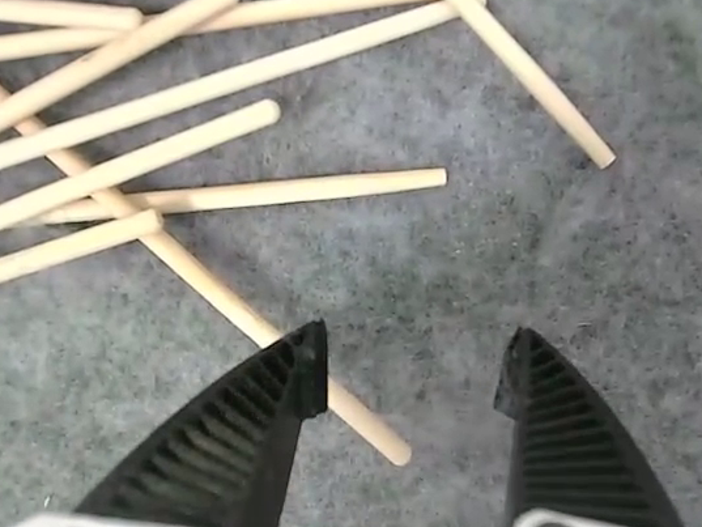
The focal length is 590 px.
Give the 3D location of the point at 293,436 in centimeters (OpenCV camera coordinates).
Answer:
(-1.0, 3.1, 10.9)

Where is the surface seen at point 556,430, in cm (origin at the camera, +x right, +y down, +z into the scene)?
(3.4, 2.8, 9.8)

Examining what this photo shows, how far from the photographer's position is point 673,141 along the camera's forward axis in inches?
5.91

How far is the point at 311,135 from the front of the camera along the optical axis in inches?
6.02

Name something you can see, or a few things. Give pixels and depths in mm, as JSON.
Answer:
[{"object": "mat", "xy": [672, 198], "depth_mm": 150}, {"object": "chopsticks", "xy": [188, 94], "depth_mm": 146}]

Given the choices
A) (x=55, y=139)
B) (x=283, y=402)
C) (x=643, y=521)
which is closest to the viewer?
(x=643, y=521)

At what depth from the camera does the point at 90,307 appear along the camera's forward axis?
153 millimetres

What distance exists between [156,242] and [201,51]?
0.168ft

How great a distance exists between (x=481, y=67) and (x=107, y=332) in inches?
4.64

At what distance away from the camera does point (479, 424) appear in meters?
0.150

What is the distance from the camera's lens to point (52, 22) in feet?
0.491

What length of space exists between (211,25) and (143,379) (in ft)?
0.300

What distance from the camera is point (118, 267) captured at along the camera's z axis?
15.3cm

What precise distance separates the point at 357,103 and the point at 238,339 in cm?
6.8

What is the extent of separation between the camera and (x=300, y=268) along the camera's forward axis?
153 millimetres

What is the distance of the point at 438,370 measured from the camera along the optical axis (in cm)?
15.1

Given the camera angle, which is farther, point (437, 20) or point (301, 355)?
point (437, 20)

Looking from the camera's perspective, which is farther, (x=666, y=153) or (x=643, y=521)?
(x=666, y=153)
